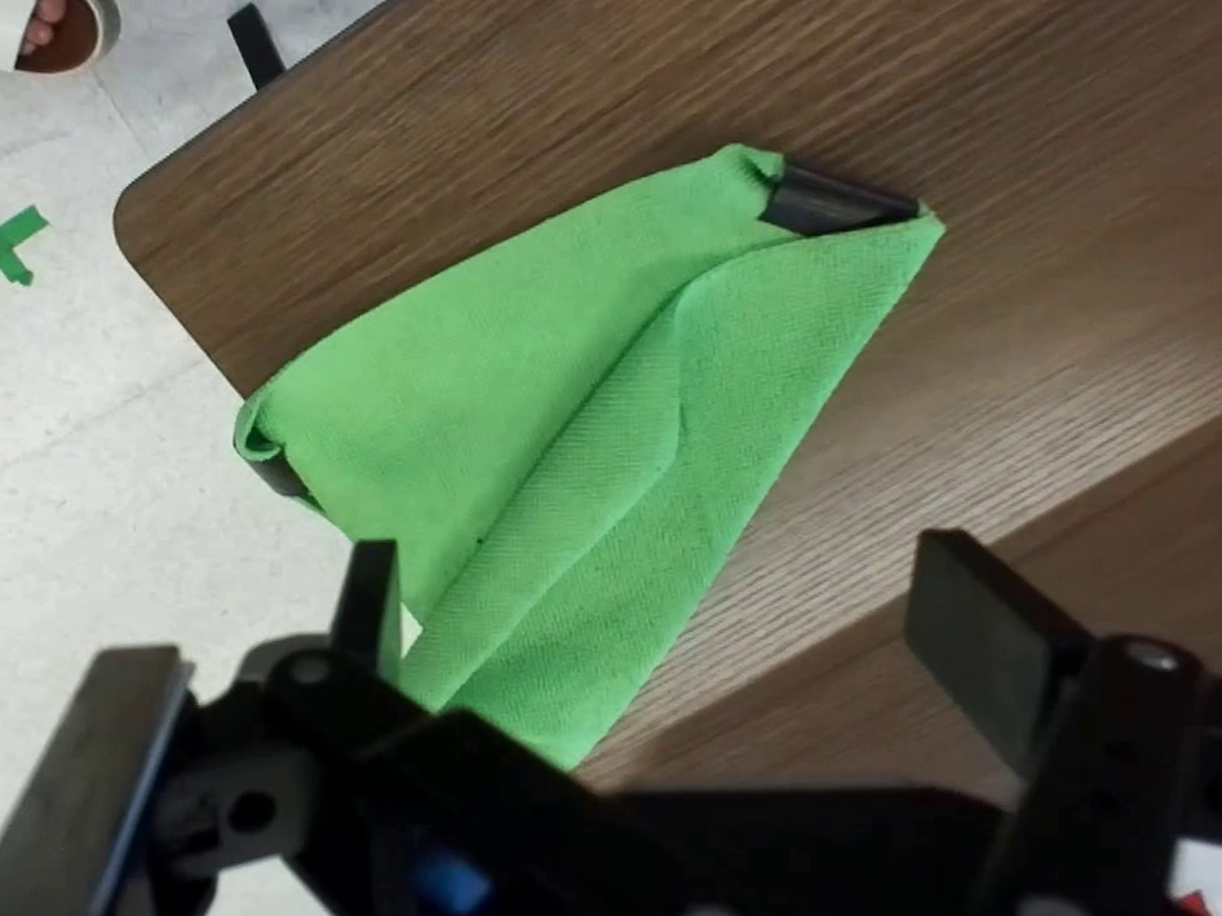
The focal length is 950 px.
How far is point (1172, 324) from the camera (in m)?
0.34
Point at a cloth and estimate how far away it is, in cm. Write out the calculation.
Pixel: (543, 421)
Edges: (415, 287), (754, 509)
Size in the image = √((754 − 415)² + (509 − 287)²) = 405 px
Actual size ≈ 14.2 cm
Distance from the camera = focal length × actual size ÷ size in the image = 950 × 14.2 ÷ 405 = 33.3 cm
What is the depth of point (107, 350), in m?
1.04
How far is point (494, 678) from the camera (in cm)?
35.2
